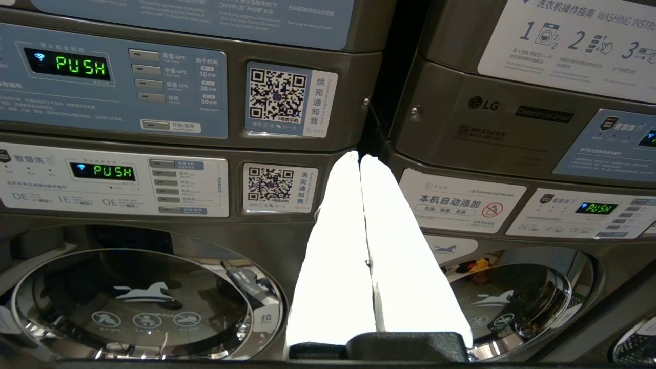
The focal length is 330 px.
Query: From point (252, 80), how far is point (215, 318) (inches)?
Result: 20.7 in
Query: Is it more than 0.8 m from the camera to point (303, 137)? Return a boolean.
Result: False
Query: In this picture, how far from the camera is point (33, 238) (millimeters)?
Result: 488 mm
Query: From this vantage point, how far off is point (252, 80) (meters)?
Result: 0.364 m
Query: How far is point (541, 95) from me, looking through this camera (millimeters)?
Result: 398 mm
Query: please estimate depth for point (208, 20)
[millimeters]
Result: 318 mm
